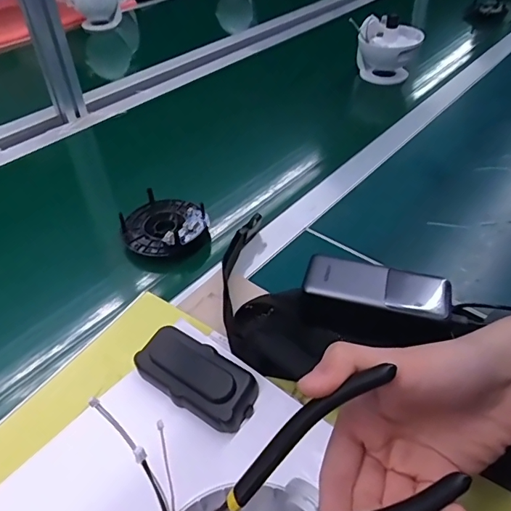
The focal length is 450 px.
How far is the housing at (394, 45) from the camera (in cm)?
85.3
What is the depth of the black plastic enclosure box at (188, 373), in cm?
37.5
